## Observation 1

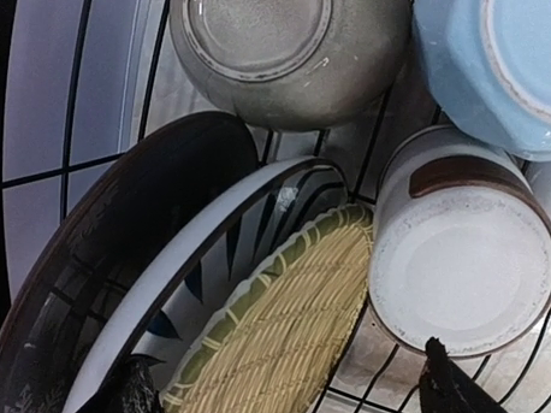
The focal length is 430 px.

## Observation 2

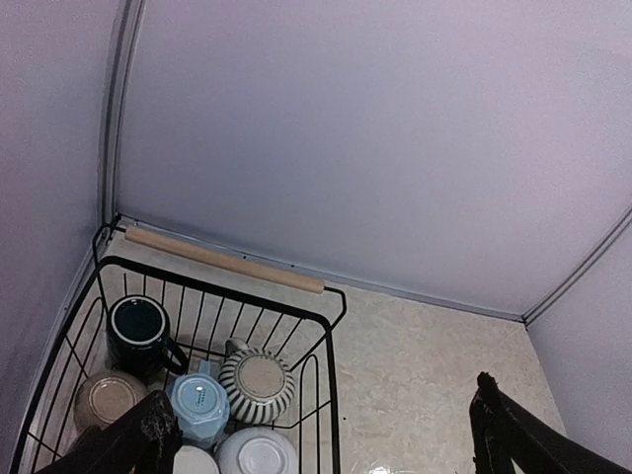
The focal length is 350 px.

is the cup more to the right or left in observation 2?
left
